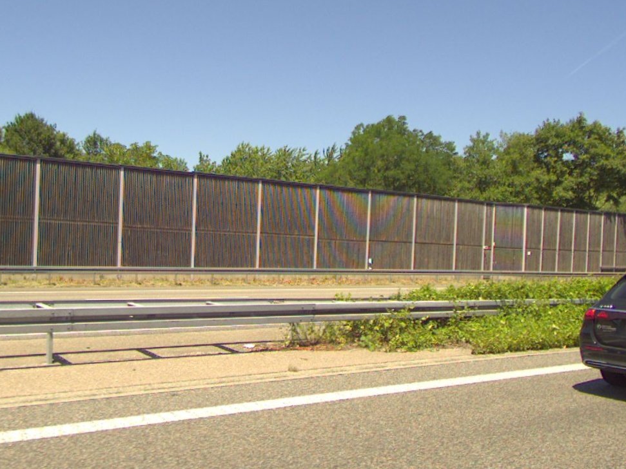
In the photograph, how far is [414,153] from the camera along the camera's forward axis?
54.1 metres

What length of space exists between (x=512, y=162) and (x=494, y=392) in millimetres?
47742

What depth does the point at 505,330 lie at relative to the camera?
610 centimetres

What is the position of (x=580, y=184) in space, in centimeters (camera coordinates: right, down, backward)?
(2181, -393, -5752)

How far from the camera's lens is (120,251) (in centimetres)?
2918

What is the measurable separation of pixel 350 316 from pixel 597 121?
5061 cm

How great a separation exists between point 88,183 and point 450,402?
24.7 m

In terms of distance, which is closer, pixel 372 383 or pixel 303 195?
pixel 372 383

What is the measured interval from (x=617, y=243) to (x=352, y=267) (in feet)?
100

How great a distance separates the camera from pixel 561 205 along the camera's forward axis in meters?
51.3

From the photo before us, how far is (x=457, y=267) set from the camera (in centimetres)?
4158

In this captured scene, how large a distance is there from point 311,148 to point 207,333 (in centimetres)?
5897

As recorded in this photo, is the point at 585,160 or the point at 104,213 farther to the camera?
the point at 585,160

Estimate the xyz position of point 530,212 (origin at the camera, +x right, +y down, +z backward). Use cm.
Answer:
(1521, -145, -4872)

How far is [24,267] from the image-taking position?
79.0 ft

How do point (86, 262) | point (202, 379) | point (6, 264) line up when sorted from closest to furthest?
point (202, 379)
point (6, 264)
point (86, 262)

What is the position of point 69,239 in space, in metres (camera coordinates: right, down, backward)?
(-11.05, 0.19, -27.49)

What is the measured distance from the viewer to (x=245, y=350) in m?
9.40

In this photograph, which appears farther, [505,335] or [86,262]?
[86,262]

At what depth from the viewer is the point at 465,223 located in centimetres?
4552

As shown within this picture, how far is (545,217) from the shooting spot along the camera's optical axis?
50042 mm

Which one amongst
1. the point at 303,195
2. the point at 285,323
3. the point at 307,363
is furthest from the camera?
the point at 303,195

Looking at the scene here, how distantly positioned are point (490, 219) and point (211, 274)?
75.2ft
